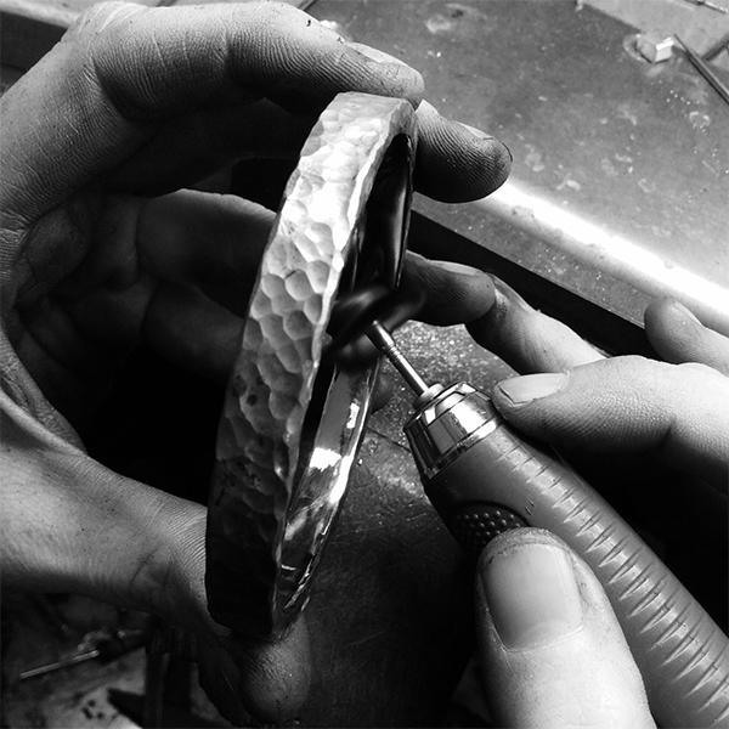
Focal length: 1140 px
Does the black textured grip at (481, 524) or the hammered metal bangle at (289, 369) sit farther from the camera? -> The black textured grip is farther.
Checking: how far is the ribbed rubber grip at (610, 555) from my camera right now? -> The depth is 0.155 metres.
Compute the depth of the metal shaft of bit at (396, 356) in camera coordinates. -> Maybe 0.161 metres.
How far into the scene is the spot at (373, 151), counting from the camera? -> The camera is 0.127 metres from the spot at (373, 151).
What distance separates the spot at (722, 117) from the camera? -> About 0.237 metres from the camera.
